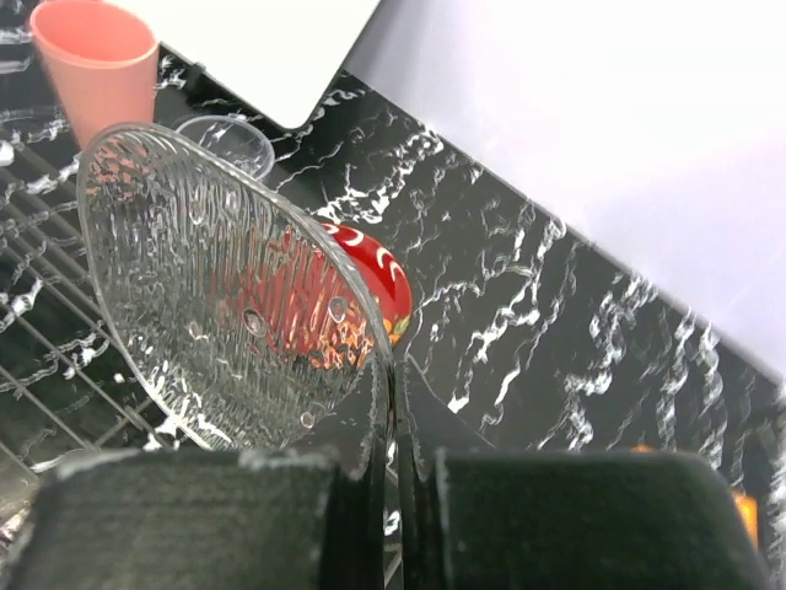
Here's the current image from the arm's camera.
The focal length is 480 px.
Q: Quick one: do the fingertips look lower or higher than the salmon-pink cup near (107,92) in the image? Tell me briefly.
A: The fingertips are lower in the image.
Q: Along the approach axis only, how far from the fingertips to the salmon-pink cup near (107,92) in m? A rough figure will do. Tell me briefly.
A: Roughly 0.29 metres ahead of the tips.
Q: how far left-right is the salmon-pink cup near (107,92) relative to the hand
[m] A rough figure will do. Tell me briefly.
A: 0.23 metres to the left or so.
